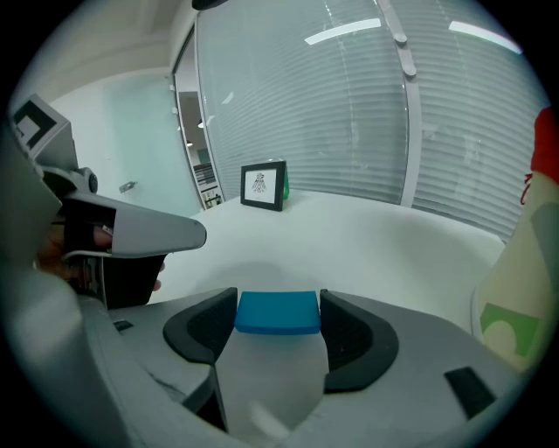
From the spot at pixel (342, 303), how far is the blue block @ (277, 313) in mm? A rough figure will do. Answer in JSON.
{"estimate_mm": 45}

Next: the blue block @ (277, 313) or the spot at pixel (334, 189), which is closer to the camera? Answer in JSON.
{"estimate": "blue block @ (277, 313)"}

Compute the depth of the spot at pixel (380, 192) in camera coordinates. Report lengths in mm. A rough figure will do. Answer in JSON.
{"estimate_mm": 313}

